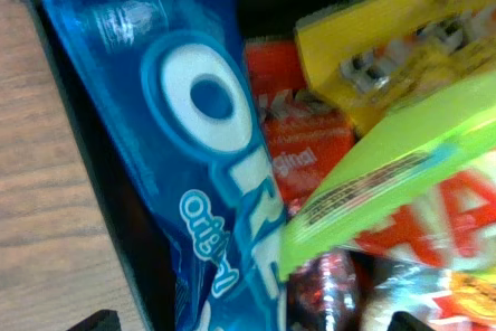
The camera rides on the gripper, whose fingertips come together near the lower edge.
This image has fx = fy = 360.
forward fingertip travel left to the Oreo packet seen at (209, 168):
1.9 cm
closest to claw, the yellow packet seen at (427, 56) or the red-orange packet seen at (288, 145):
the red-orange packet
end effector centering move for the Oreo packet seen at (209, 168):
1.0 cm to the left, 3.8 cm up
